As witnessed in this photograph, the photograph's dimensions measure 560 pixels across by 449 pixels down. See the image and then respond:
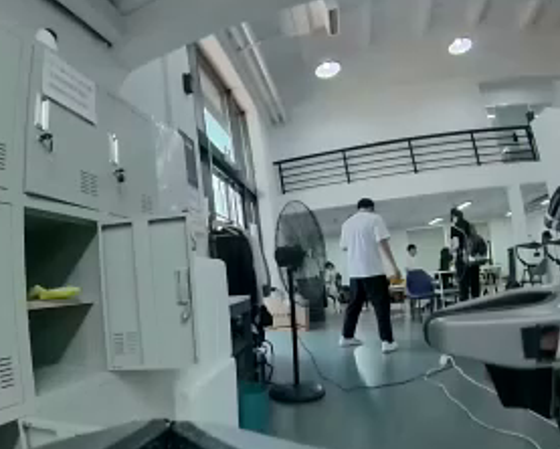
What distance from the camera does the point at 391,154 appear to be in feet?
19.63

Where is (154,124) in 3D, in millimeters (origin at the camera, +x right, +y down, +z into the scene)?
(-476, -418, 1141)

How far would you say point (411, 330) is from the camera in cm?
426.2

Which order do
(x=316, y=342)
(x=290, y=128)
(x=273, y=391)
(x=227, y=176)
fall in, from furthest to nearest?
(x=290, y=128)
(x=227, y=176)
(x=316, y=342)
(x=273, y=391)

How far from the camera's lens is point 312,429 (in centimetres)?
159.2

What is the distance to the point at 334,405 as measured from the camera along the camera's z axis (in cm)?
192.9

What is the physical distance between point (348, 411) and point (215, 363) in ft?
3.68

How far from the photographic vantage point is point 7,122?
0.47 metres

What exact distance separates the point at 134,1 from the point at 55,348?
77.78 inches

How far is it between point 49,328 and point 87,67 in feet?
4.58

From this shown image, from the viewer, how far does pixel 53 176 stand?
574 mm

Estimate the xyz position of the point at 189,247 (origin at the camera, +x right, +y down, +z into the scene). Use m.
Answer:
(-0.235, 0.059, 0.779)

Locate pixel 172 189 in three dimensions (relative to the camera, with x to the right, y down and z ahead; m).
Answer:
(-0.461, -0.166, 1.296)

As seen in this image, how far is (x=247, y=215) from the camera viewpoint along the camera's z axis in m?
5.02

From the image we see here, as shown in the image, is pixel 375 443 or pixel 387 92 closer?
pixel 375 443

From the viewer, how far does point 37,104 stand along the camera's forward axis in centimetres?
54.7

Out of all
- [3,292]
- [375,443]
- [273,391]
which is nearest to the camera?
[3,292]

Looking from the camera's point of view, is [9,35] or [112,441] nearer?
[112,441]

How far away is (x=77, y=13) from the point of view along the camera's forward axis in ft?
4.17

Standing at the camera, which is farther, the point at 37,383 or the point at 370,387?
the point at 370,387

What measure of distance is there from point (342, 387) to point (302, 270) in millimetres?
986

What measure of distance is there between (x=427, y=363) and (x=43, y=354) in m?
3.08

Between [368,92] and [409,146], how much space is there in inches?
50.21
